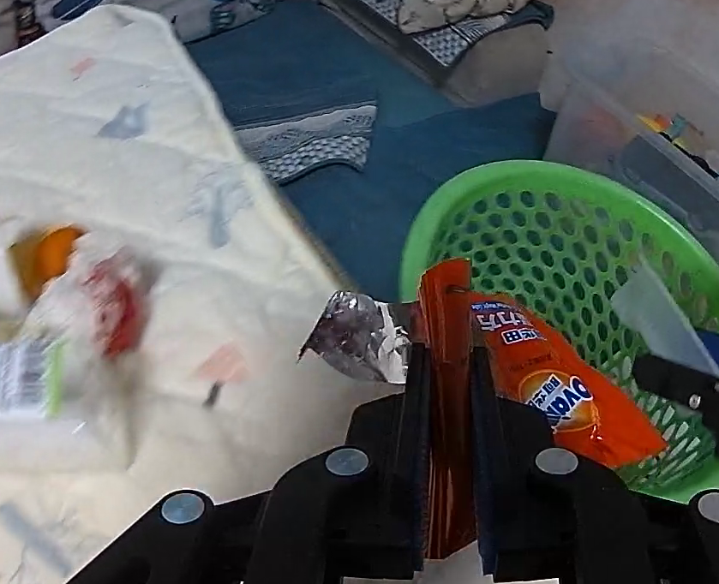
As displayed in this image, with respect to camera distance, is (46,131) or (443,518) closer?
(443,518)

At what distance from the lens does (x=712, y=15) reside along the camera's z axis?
0.645m

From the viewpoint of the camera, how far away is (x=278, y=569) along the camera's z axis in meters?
0.061

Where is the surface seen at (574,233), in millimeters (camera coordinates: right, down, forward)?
(178, -47, 410)

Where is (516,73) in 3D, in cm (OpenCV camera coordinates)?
(30.0, -42.6, 93.3)

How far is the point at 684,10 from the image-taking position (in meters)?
0.683

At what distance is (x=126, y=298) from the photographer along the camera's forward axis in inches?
9.18

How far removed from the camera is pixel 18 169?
310 millimetres

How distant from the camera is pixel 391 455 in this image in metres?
0.088

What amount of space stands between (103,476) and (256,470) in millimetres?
73

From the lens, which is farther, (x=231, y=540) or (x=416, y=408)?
(x=416, y=408)

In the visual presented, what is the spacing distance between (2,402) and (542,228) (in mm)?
389

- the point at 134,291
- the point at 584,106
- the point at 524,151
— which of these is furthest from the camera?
the point at 524,151

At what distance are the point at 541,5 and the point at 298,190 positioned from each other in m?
0.632

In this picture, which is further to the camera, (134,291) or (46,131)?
(46,131)

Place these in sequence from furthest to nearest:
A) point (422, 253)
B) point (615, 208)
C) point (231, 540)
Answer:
point (615, 208) → point (422, 253) → point (231, 540)

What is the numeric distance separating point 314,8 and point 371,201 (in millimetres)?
683

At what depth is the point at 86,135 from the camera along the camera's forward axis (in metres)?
0.337

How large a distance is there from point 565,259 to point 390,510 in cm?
40.1

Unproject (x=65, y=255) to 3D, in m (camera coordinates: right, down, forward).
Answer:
(-0.159, -0.015, 0.252)

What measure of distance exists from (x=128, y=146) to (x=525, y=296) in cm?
36.0

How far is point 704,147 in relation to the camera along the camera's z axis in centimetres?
74.3

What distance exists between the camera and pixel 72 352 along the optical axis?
7.41 inches
